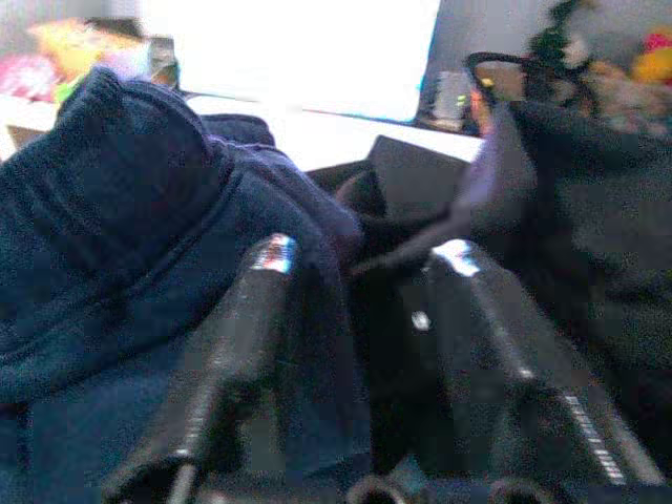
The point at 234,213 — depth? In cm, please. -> roughly 11.9 cm
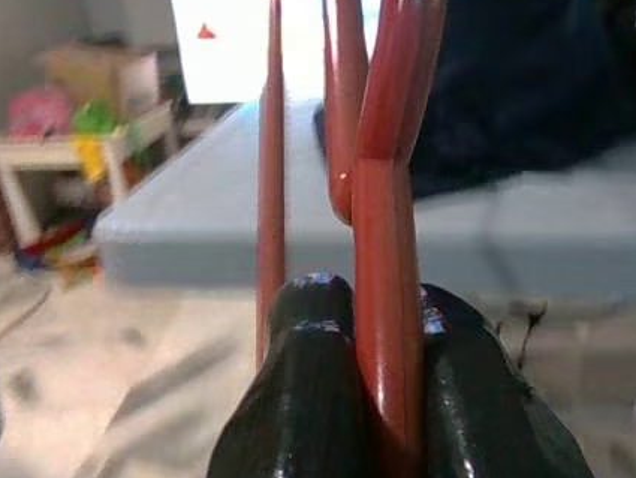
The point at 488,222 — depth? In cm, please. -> roughly 33.6 cm
